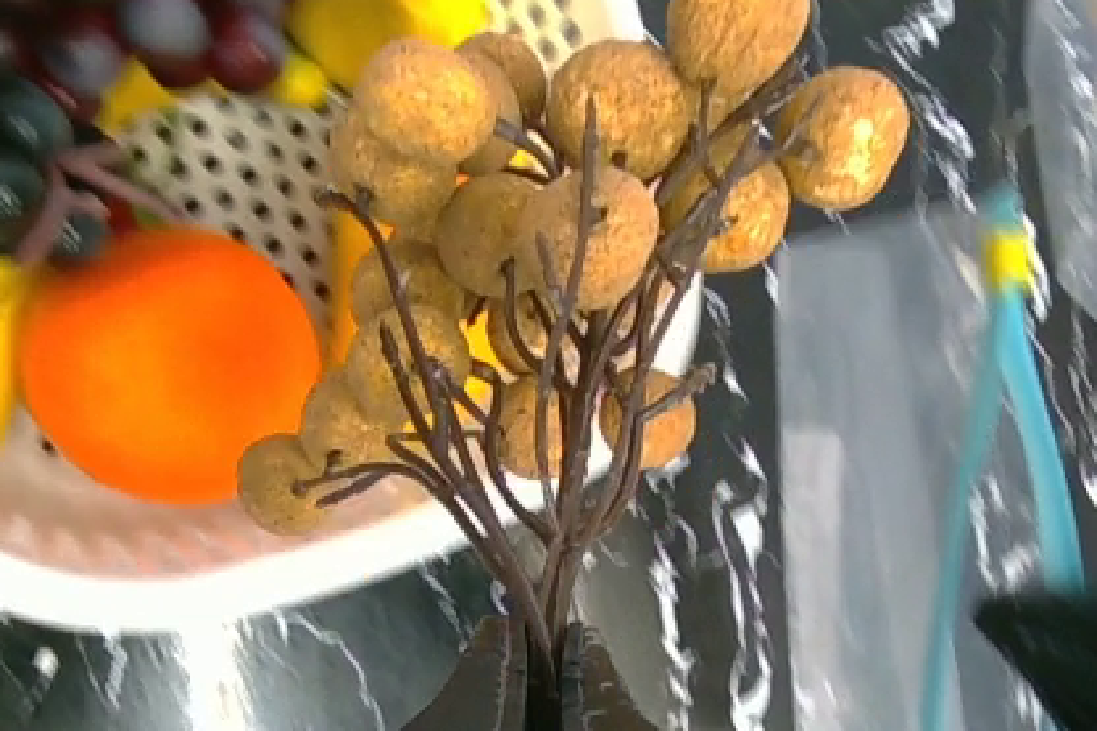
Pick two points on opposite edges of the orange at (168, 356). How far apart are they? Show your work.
Real size: about 7.2 cm
Edge pixels: (69, 460), (262, 258)
Apparent size = sqrt((262 - 69)^2 + (460 - 258)^2) = 279 px
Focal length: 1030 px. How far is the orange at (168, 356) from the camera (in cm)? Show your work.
Depth = focal length * real size / apparent size = 1030 * 7.2 / 279 = 26.6 cm
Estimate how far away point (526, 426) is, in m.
0.17
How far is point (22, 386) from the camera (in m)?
0.25
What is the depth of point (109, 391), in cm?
24.8
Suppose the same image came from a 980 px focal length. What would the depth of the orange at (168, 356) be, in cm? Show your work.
Depth = focal length * real size / apparent size = 980 * 7.2 / 279 = 25.3 cm
